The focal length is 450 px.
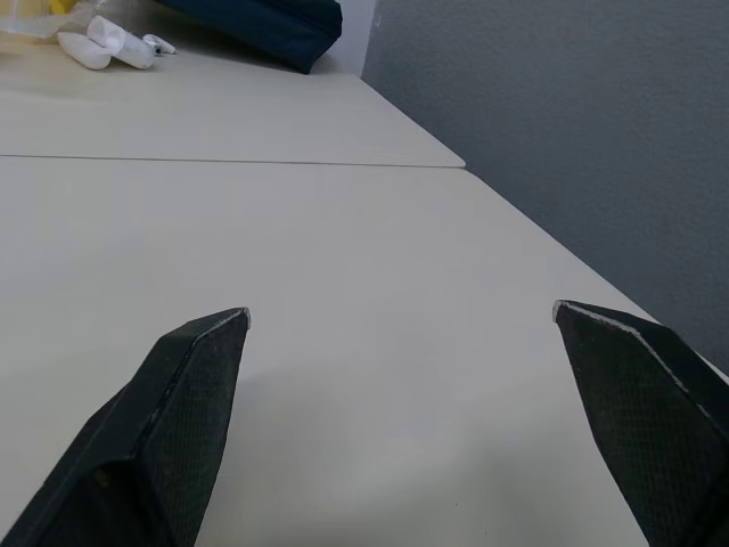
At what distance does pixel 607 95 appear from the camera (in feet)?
1.39

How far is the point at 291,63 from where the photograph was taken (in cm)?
49.2

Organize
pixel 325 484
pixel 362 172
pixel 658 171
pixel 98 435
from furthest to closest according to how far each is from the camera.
pixel 658 171 > pixel 362 172 > pixel 325 484 > pixel 98 435

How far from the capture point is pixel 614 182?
0.44 meters

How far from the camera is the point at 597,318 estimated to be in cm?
8.6

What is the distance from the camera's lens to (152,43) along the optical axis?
0.38m

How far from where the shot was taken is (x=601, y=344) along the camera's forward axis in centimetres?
8.4

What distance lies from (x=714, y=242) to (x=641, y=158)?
9.8 centimetres

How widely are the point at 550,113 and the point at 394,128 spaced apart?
0.19 meters

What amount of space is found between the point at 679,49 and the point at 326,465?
44.8cm

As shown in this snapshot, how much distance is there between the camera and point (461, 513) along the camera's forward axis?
0.363ft

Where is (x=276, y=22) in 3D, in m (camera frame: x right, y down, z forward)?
(-0.084, -0.237, 0.411)

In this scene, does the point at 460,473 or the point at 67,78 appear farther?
the point at 67,78

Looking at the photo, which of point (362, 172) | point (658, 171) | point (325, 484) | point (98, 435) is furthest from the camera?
point (658, 171)

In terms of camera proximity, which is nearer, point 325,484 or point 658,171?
point 325,484

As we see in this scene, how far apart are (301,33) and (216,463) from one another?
1.435 ft

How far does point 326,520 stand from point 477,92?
0.53 m

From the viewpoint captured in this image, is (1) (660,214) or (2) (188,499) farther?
(1) (660,214)

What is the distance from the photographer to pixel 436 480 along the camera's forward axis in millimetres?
118

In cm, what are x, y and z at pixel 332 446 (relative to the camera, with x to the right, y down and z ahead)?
(-0.9, 4.6, 11.7)

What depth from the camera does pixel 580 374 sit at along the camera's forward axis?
0.305ft

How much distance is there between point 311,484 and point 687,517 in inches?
2.99

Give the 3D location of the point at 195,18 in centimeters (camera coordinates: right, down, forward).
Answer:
(-15.2, -22.7, 38.7)
